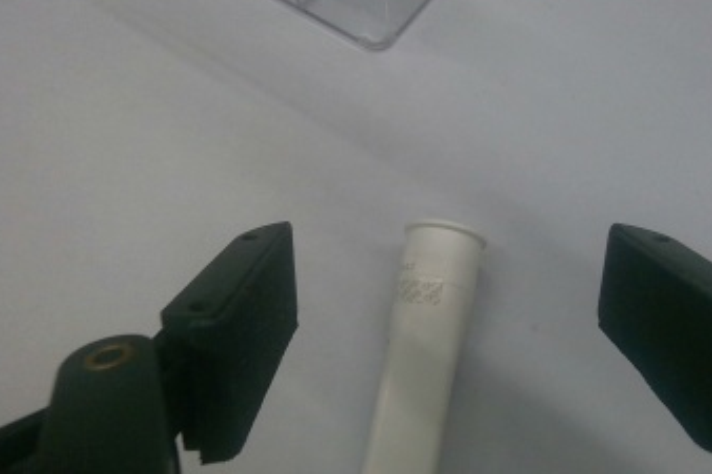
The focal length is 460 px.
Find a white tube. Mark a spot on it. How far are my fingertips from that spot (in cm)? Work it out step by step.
Where the fingertips would meet: pixel (434, 247), depth ≈ 11.2 cm
White tube: pixel (422, 367), depth ≈ 12.5 cm
Ahead = object depth − fingertip depth = 12.5 − 11.2 = 1.3 cm
Right of the fingertips ≈ -0.2 cm
Down from the fingertips ≈ 3.3 cm
Distance = √(ahead² + right² + down²) = √(1.3² + (-0.2)² + 3.3²) = 3.6 cm
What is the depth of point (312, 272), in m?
0.158
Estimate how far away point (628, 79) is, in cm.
18.6
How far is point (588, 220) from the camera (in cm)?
16.4
